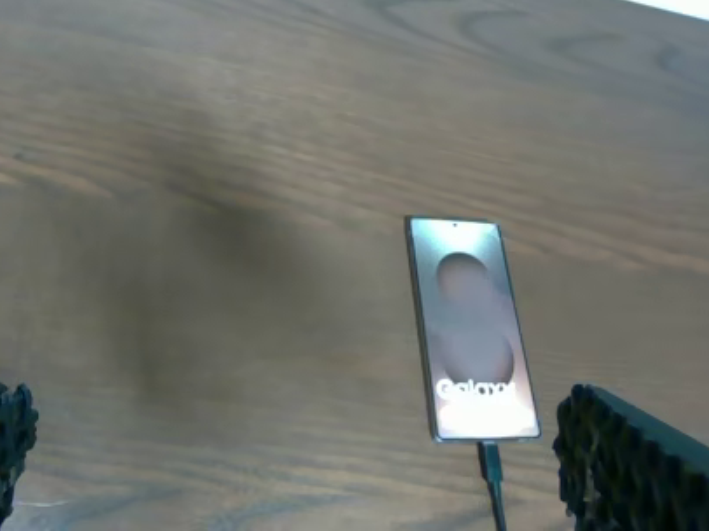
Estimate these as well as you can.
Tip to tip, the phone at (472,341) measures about 16 cm.
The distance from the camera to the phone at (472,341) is 40 cm.
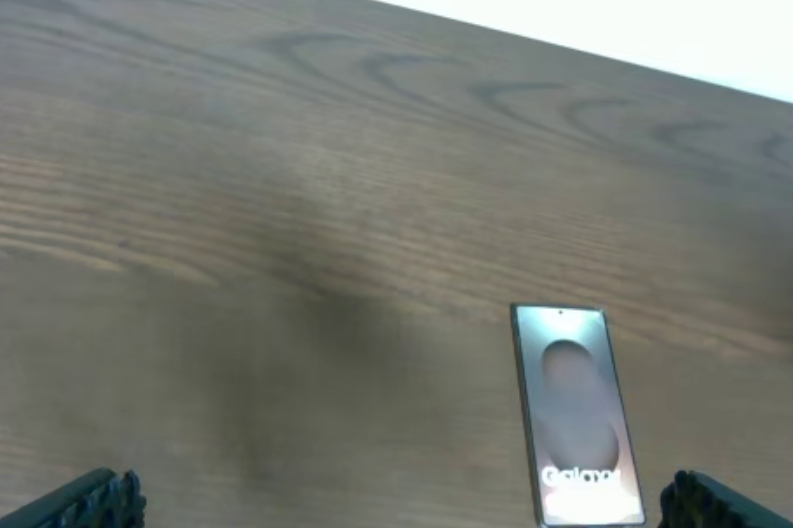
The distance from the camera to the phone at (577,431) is 40 cm.
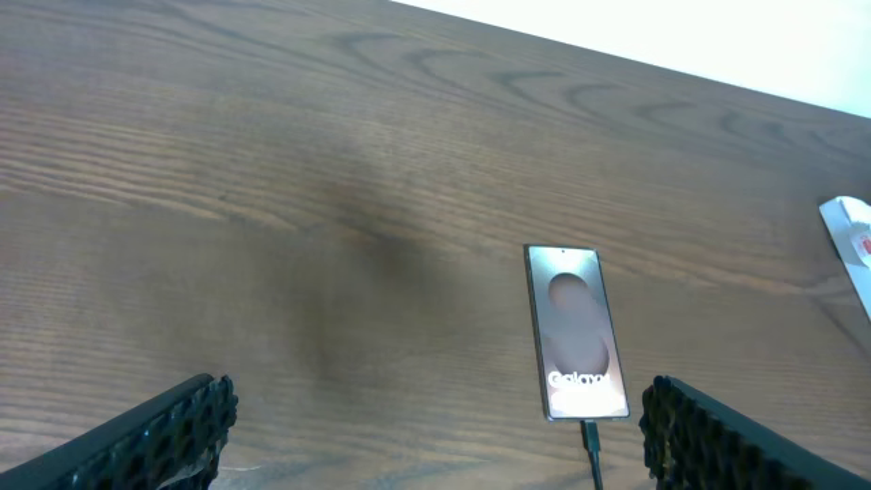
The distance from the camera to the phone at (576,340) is 40 cm.
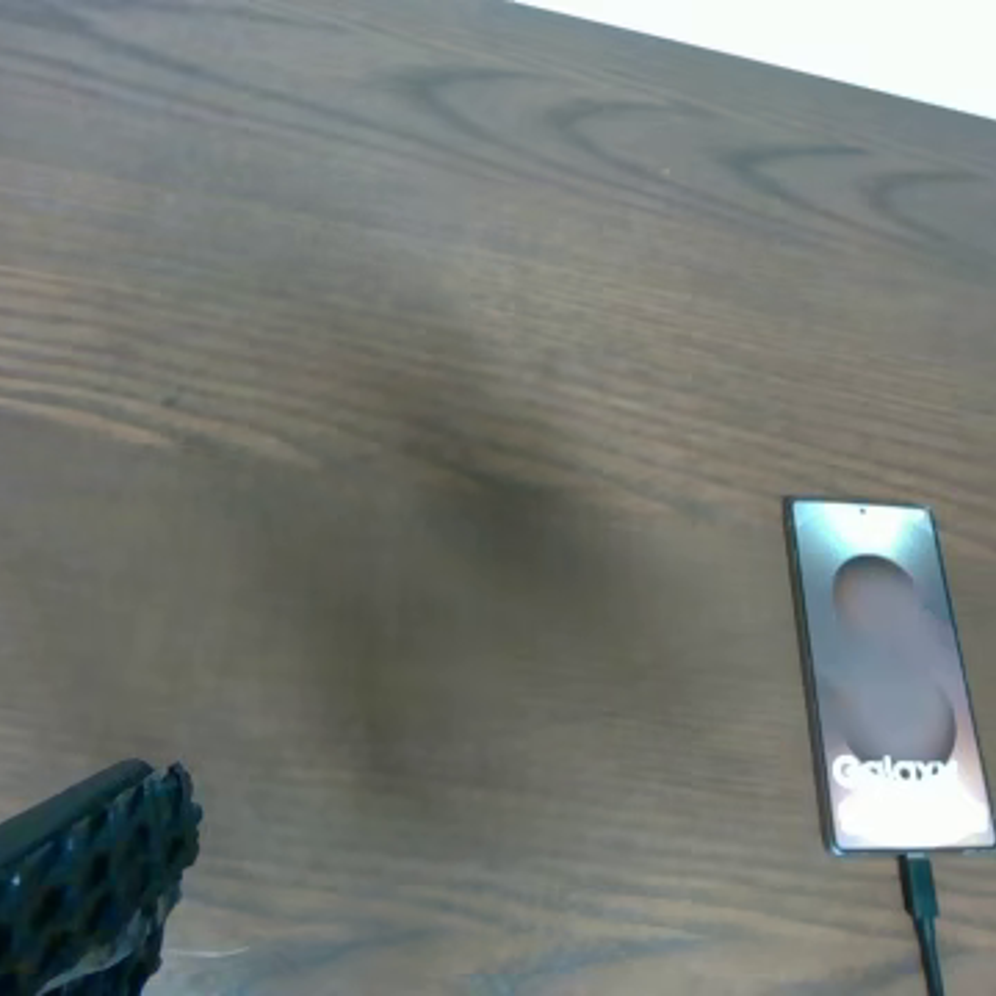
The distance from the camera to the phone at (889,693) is 40 cm.
